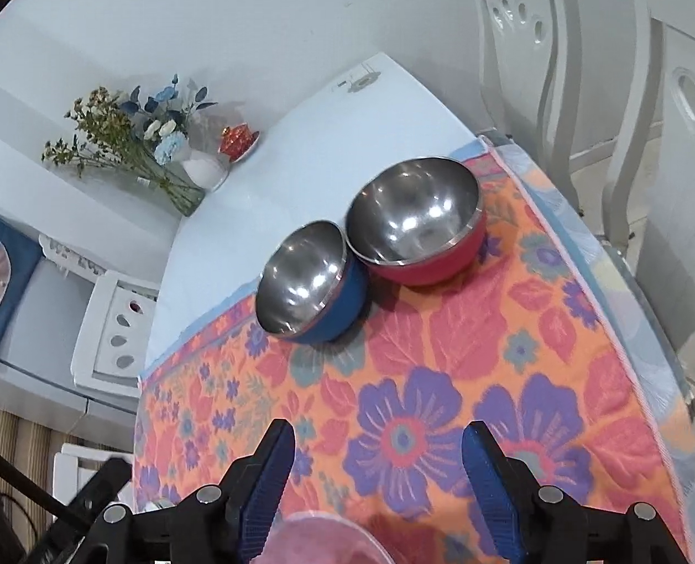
<question>how far away is the point at (374, 496) from the camera in this shot
(Unit: cm) Format: JSON</question>
<answer>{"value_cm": 22.3}</answer>
<question>Can you estimate how far the point at (179, 246) is from the point at (374, 496) in cm? Format: JSON</question>
<answer>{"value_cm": 86.4}</answer>
<question>What depth would a depth sensor at the camera report for the point at (376, 398) in cm? Format: JSON</question>
<answer>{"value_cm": 26.9}</answer>
<question>When you look at this picture and think about how far things are from the camera, which would you say is nearer, the point at (179, 246) or the point at (564, 482)? Format: JSON</question>
<answer>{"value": "point at (564, 482)"}</answer>
<question>From the camera, how far is the point at (635, 412) in cm? Format: JSON</question>
<answer>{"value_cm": 14.3}</answer>
<question>Is the point at (198, 391) further back in the scene than the point at (207, 235)? Format: JSON</question>
<answer>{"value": false}</answer>
